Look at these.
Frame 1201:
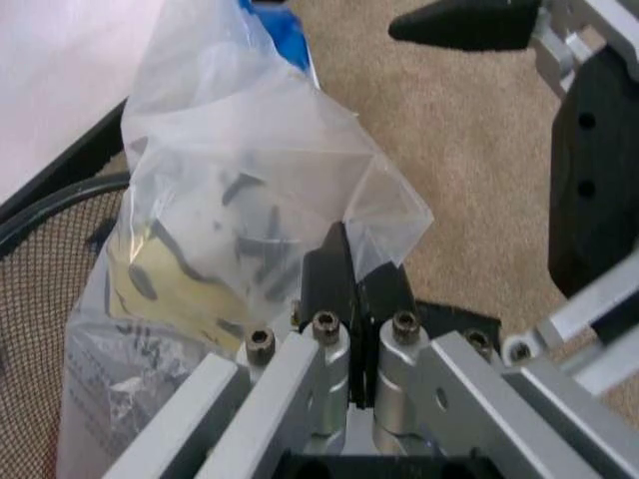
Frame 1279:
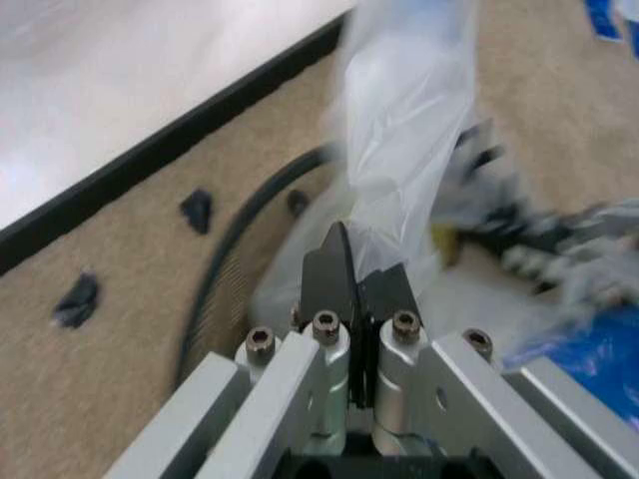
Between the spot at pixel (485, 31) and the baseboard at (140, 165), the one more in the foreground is the baseboard at (140, 165).
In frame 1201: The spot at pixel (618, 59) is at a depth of 11.9 cm.
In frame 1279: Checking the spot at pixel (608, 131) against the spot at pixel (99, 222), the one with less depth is the spot at pixel (99, 222).
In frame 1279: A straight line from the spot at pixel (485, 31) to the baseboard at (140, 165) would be 69.6 cm long.
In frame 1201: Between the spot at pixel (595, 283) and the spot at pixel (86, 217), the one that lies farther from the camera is the spot at pixel (86, 217).
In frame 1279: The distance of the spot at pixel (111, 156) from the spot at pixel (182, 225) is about 11.6 cm.
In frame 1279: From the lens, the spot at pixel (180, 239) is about 47.5 cm away.
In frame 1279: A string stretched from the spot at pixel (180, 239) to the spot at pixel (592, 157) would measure 71.2 cm.
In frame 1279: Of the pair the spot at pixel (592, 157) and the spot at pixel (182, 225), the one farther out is the spot at pixel (592, 157).
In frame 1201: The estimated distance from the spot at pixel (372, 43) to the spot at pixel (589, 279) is 56.7 cm.
